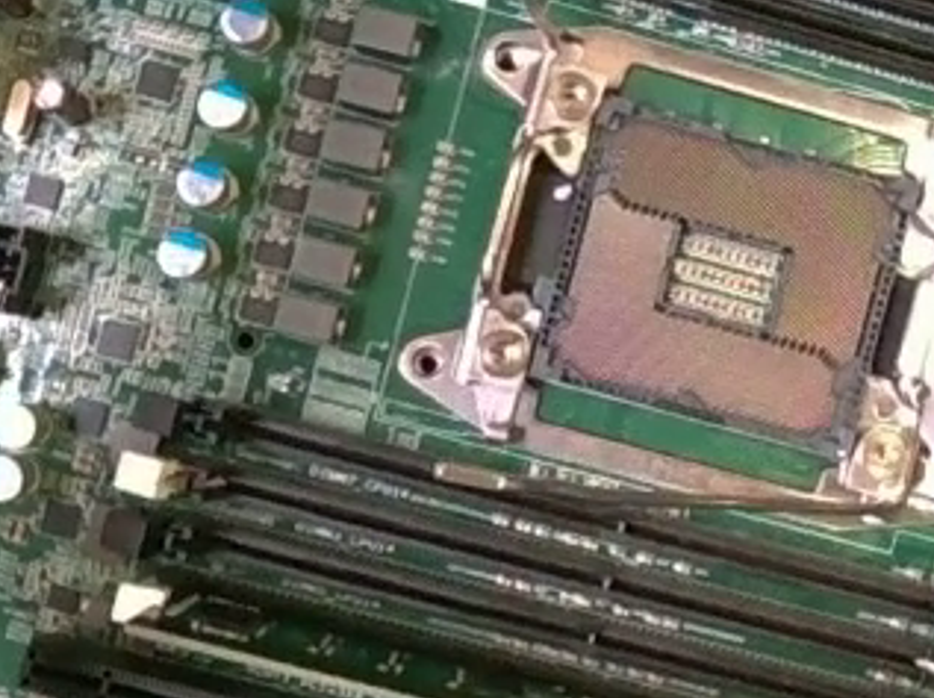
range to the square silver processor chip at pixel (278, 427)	Square silver processor chip not found.
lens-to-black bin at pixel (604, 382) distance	Not in the image.
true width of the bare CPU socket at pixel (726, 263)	5.8 cm.
